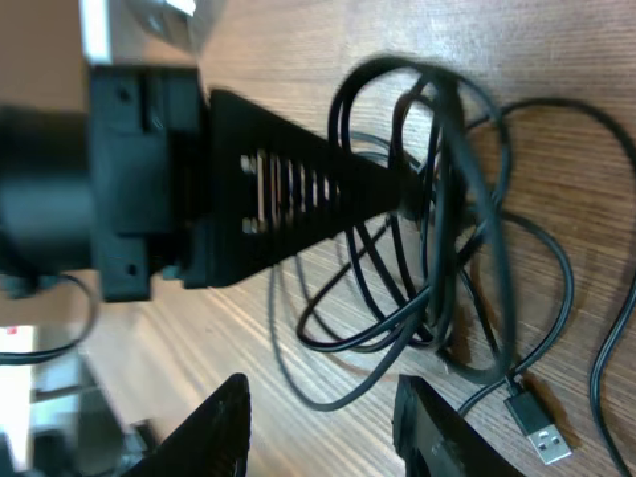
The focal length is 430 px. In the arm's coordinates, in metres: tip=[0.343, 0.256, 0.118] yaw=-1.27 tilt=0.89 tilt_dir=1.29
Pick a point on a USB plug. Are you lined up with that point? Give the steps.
USB plug: pixel (525, 406)
Spot straight below the gripper: (542, 323)
Error right in the picture ≈ -0.005 m
Error up in the picture ≈ -0.036 m
Picture right, in the arm's axes = (cos(yaw), sin(yaw)) = (cos(-1.27), sin(-1.27)) = (0.296, -0.955)
Picture up, in the arm's axes = (-sin(yaw), cos(yaw)) = (0.955, 0.296)
Move = error right * picture right + error up * picture up = -0.005 * (0.296, -0.955) + (-0.036) * (0.955, 0.296) = (-0.036, -0.006) m
Goal = tip + move = (0.343, 0.256) + (-0.036, -0.006) = (0.307, 0.250) m
Distance to move = sqrt((-0.036)^2 + (-0.006)^2) = 0.036 m
Lined up (within 0.02 m)? 0.036 >= 0.02, so no
